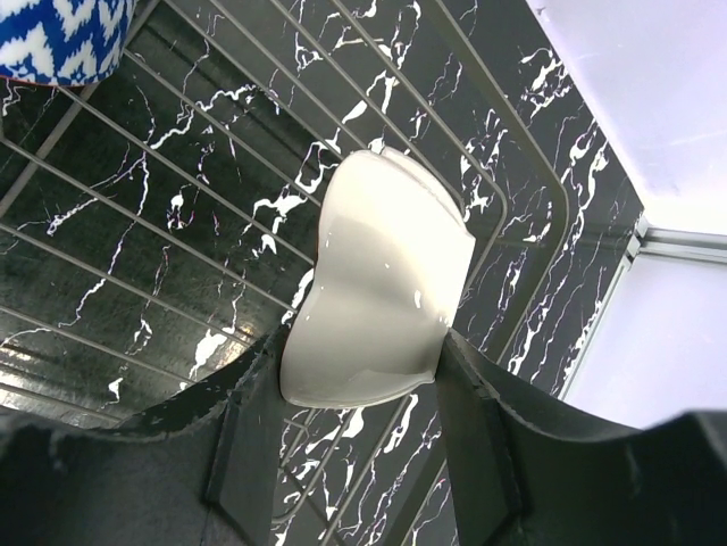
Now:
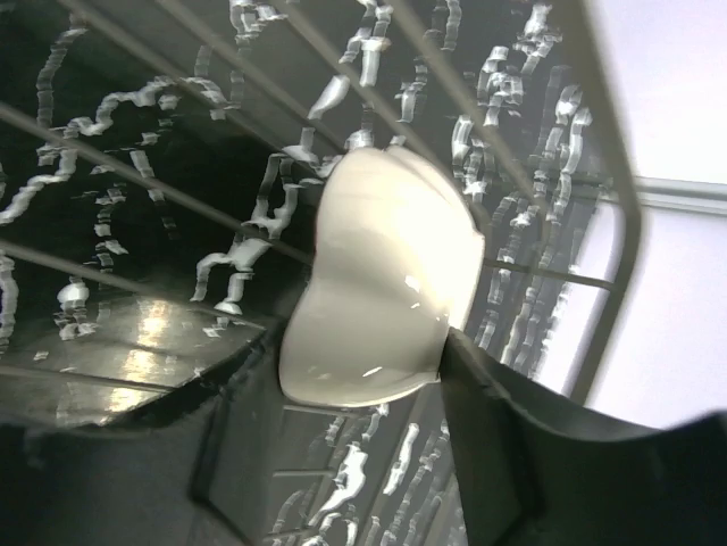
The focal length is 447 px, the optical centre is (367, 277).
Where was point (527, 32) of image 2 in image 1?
[535, 87]
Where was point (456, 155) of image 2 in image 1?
[464, 172]
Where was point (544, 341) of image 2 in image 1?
[567, 371]
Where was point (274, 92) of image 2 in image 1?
[318, 103]
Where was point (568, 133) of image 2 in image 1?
[585, 175]
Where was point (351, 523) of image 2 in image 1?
[350, 467]
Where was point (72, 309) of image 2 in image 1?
[175, 211]
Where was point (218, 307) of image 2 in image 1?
[263, 237]
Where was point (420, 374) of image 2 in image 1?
moved
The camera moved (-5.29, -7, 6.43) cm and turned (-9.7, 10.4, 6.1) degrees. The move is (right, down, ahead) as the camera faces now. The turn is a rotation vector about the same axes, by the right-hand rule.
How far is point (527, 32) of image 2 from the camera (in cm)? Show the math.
Same point in image 1: (535, 87)
Lens distortion: small
Corrected for the turn = (535, 87) rotated by (9.7, -10.4, -6.1) degrees = (433, -12)
Shift in x = 433 - 527 = -94 px
Pixels from centre = 433 - 367 = 66 px
Depth = (focal length * move right - pixels from centre * move ahead) / shift = (447 * (-5.29) - 66 * 6.43) / (-94) = (-2364.63 - 424.38) / (-94) = -2789.01 / (-94) = 29.7 cm
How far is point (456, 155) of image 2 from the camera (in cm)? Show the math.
Same point in image 1: (464, 172)
Lens distortion: small
Corrected for the turn = (464, 172) rotated by (9.7, -10.4, -6.1) degrees = (368, 85)
Shift in x = 368 - 456 = -88 px
Pixels from centre = 368 - 367 = 1 px
Depth = (focal length * move right - pixels from centre * move ahead) / shift = (447 * (-5.29) - 1 * 6.43) / (-88) = (-2364.63 - 6.43) / (-88) = -2371.06 / (-88) = 26.9 cm
